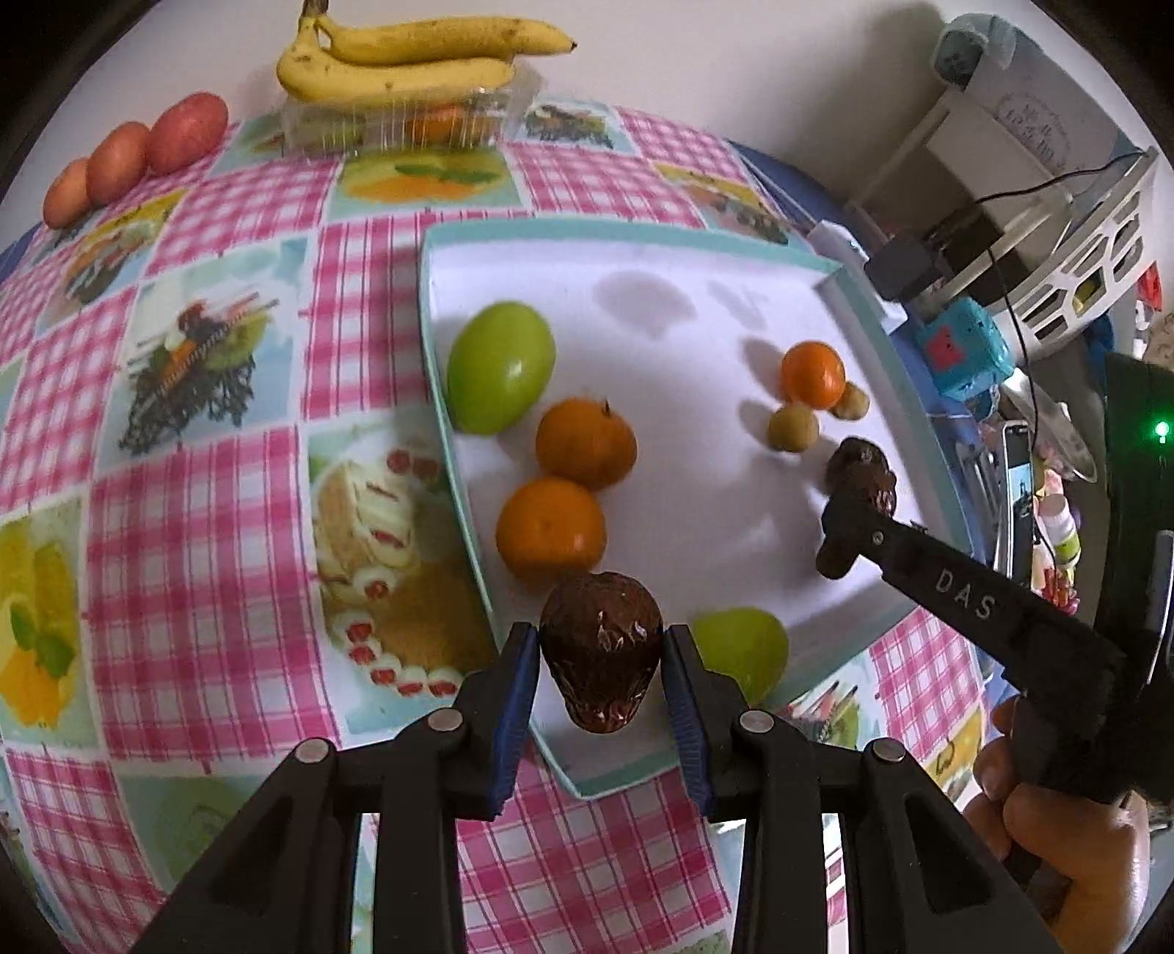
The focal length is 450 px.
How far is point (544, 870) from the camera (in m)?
0.128
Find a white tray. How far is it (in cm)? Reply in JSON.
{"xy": [705, 293], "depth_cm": 23.6}
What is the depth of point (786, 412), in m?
0.201
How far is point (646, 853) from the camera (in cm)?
13.9
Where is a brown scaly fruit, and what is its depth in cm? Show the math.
Position in the image: (599, 650)
Edge pixels: (550, 672), (663, 626)
Apparent size = √((663 − 550)² + (672 − 626)²) = 122 px
True size ≈ 3.0 cm
Distance from the camera = focal length × true size ÷ apparent size = 450 × 3.0 ÷ 122 = 11.1 cm
